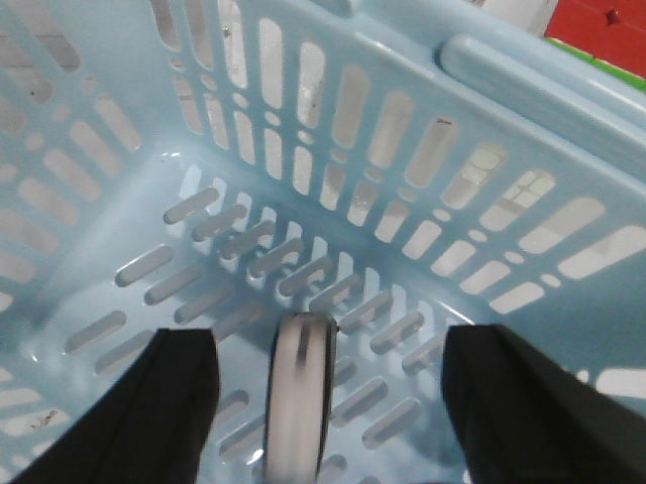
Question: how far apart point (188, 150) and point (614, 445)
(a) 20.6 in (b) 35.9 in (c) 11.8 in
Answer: c

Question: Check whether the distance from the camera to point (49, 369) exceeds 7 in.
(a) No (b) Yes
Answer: b

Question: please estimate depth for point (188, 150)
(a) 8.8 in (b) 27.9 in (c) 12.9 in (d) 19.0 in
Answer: c

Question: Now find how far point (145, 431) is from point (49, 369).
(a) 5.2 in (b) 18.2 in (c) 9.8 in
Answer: c

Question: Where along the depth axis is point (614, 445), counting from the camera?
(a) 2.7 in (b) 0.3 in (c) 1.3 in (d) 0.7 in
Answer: a

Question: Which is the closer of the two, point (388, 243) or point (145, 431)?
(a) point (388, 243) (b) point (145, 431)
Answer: b

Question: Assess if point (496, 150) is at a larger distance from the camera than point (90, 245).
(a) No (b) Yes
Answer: a

